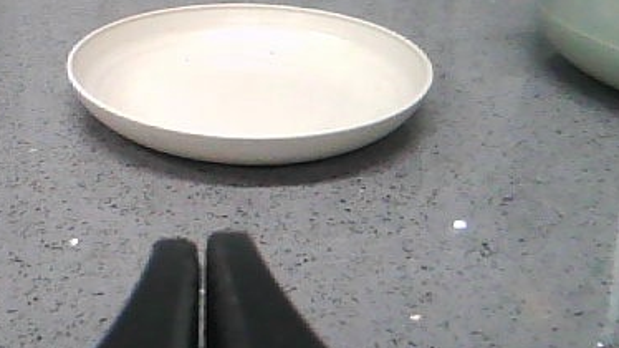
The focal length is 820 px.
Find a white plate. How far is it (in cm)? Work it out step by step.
Location: (222, 82)
Endpoints: (71, 83), (431, 83)
Apparent size = 431 − 71 = 360 px
True size ≈ 18.8 cm
Depth = focal length × true size ÷ apparent size = 820 × 18.8 ÷ 360 = 42.8 cm
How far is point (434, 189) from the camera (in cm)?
37.1
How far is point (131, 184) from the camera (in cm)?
37.6
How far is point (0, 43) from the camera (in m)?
0.554
